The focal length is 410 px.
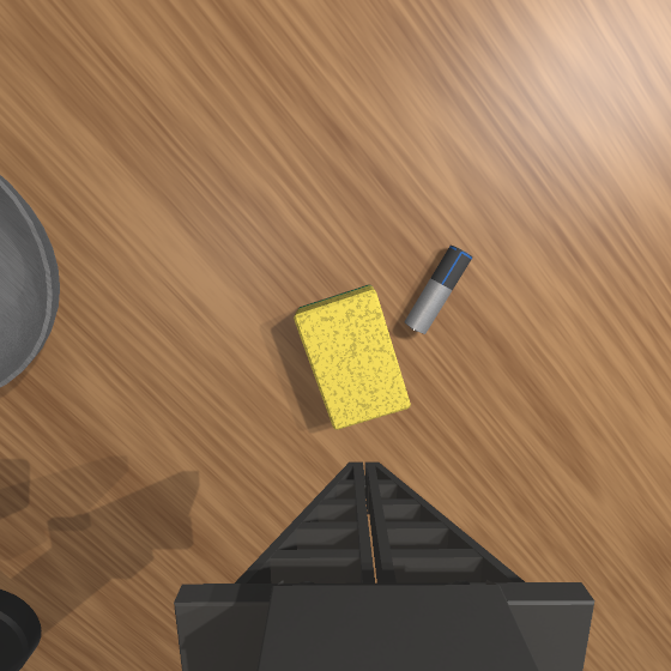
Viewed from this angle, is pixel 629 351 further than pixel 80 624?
No

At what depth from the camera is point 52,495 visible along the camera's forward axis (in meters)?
0.356

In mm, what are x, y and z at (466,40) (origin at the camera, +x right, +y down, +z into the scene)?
(86, -194, 271)

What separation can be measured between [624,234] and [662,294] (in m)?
0.057

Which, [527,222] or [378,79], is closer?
[378,79]

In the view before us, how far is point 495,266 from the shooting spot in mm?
307

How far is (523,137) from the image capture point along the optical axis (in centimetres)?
28.5

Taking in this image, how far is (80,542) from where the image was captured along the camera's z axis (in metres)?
0.368

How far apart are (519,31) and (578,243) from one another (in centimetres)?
14.8

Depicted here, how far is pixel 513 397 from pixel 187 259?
10.91 inches

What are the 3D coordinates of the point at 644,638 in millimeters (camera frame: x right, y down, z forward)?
(296, 290, 394)

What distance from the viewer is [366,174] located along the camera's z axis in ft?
0.955

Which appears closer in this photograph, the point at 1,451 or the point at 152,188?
the point at 152,188

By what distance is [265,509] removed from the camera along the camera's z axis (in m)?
0.359

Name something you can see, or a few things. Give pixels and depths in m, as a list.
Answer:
- sponge [352, 357]: 0.291 m
- battery [437, 289]: 0.293 m

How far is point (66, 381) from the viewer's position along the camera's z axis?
0.330 meters

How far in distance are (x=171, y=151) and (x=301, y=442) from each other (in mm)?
241

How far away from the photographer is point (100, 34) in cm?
27.0
